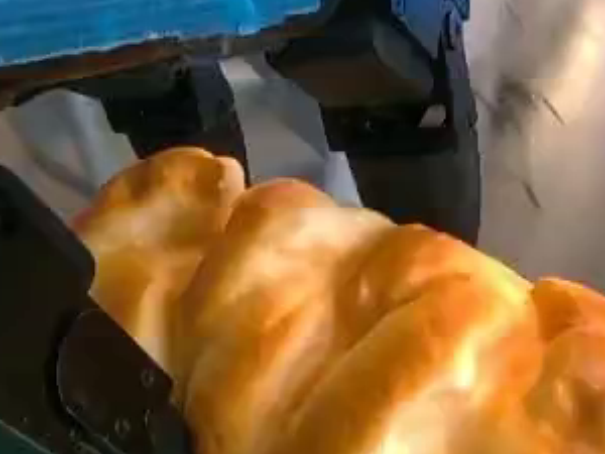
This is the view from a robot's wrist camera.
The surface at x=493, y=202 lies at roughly 1.88 m from the camera.
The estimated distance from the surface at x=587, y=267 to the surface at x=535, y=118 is 0.82 m.
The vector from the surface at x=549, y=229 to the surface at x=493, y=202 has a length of 0.15 m.
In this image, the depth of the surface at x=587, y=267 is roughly 1.65 m.
